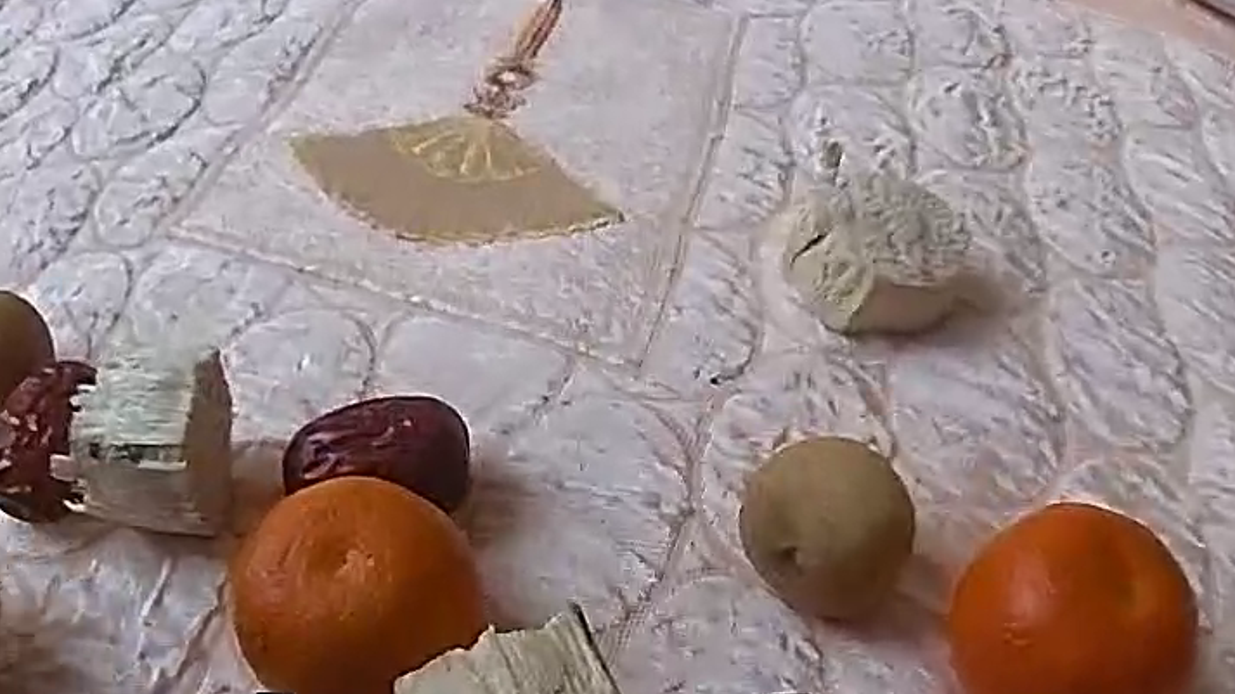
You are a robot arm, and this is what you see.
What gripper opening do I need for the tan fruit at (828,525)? Approx. 0.9 in
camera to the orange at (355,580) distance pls Approx. 5.0 in
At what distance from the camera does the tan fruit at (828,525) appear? Approx. 5.3 in
